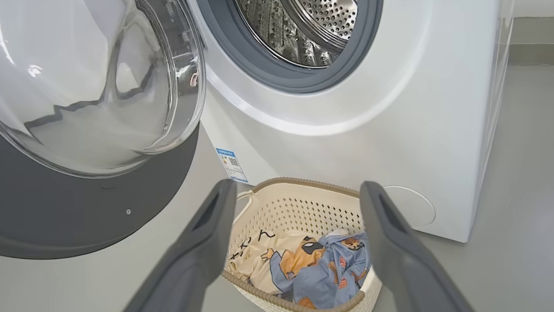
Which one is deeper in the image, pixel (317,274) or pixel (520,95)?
pixel (520,95)
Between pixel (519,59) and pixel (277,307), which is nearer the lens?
pixel (277,307)
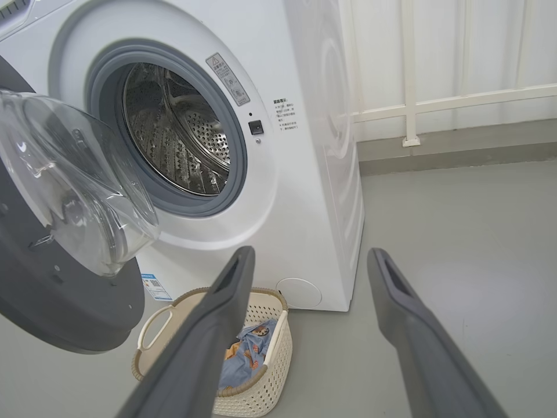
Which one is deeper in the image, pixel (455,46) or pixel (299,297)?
pixel (455,46)
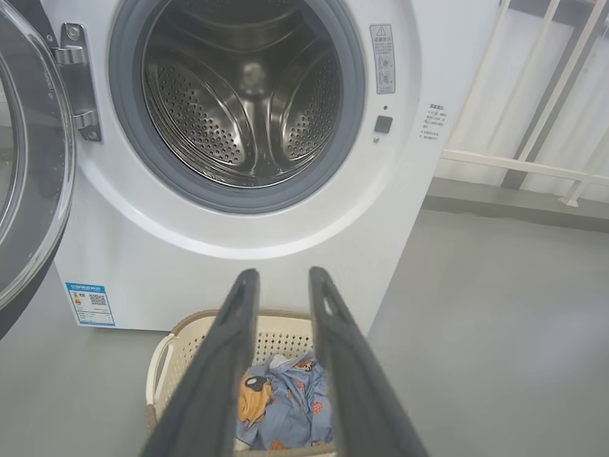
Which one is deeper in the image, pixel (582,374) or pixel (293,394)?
pixel (582,374)
